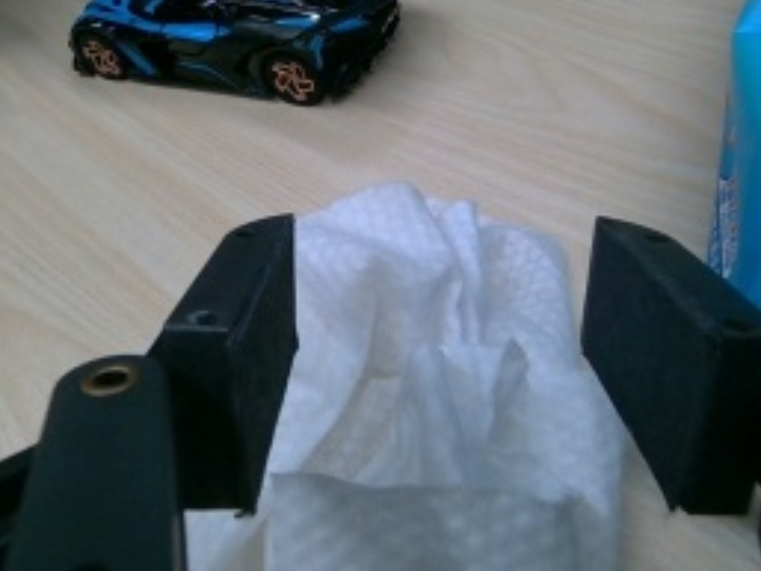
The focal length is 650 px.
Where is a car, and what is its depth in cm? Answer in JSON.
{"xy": [250, 25], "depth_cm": 22.8}
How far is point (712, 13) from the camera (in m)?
0.238
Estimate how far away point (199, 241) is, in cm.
19.5
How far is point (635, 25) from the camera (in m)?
0.239
